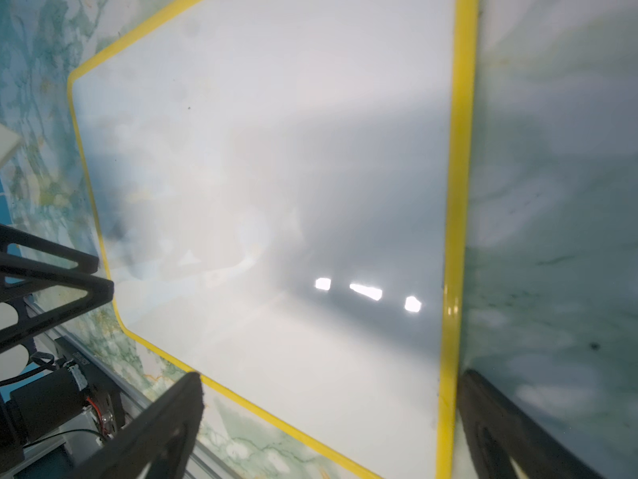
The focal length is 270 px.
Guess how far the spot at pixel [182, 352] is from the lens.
The camera is 20.1 cm from the spot at pixel [182, 352].
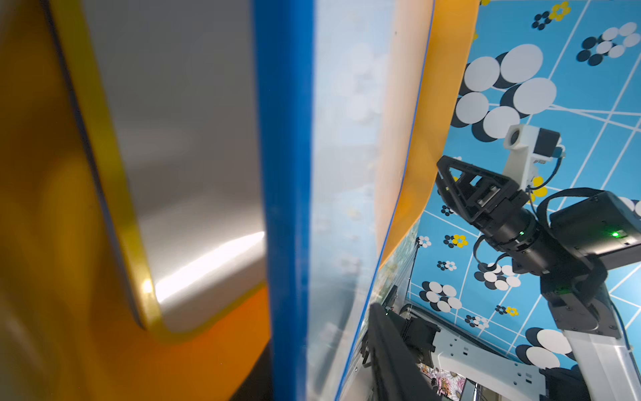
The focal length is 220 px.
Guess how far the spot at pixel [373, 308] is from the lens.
The camera is 8.8 cm from the spot at pixel [373, 308].
